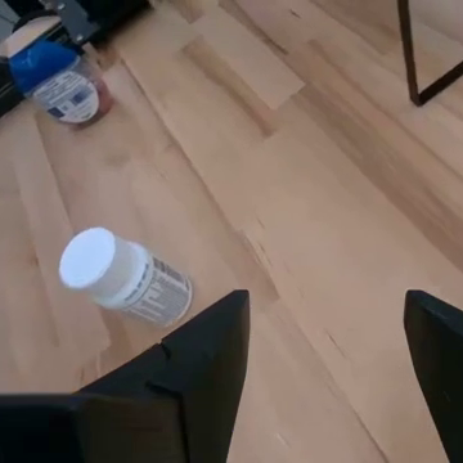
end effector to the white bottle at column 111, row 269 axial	6 in
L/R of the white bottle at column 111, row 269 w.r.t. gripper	Left
